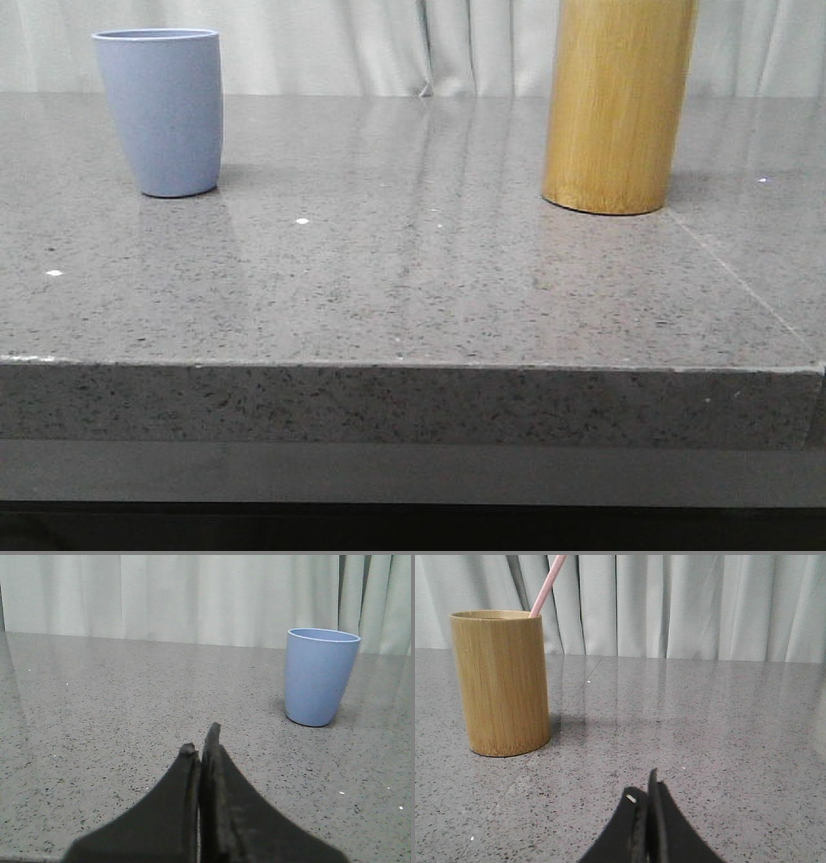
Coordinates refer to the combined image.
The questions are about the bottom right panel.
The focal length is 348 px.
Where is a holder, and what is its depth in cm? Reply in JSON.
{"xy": [501, 682], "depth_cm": 31.3}
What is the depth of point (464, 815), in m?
0.26
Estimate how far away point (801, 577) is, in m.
0.69
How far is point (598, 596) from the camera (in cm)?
72.1
